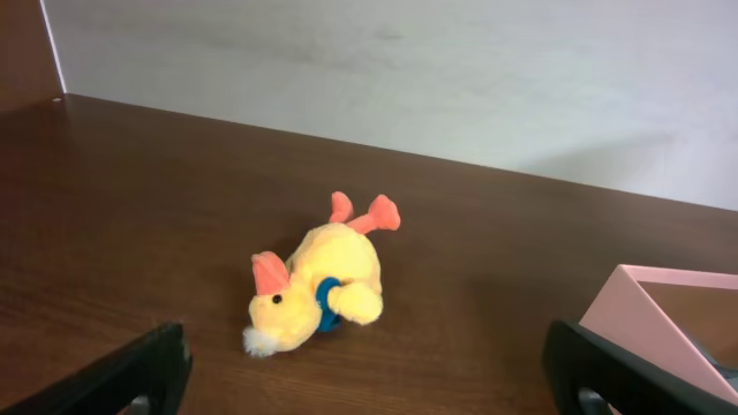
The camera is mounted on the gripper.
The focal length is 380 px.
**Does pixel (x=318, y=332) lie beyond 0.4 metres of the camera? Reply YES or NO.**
NO

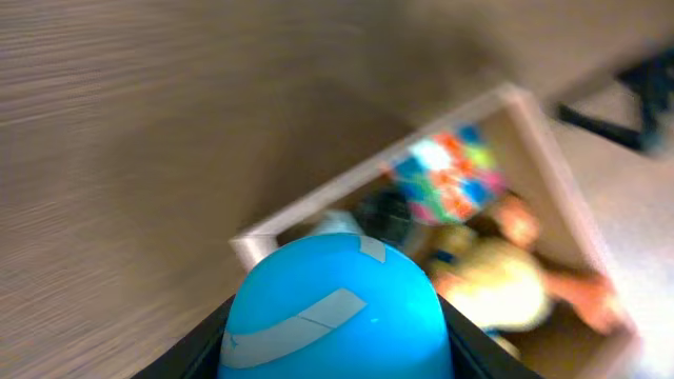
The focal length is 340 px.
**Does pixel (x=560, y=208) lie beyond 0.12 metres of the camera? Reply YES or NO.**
YES

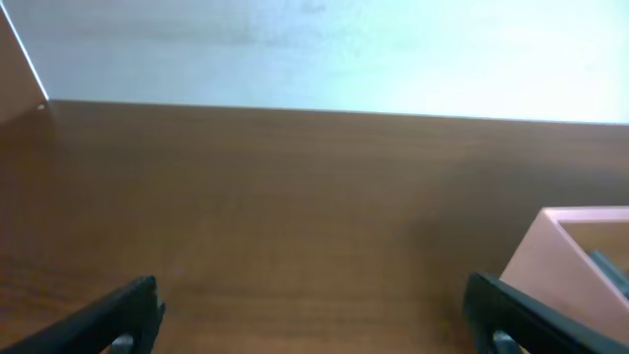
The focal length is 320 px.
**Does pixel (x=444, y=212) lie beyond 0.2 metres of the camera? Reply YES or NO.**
YES

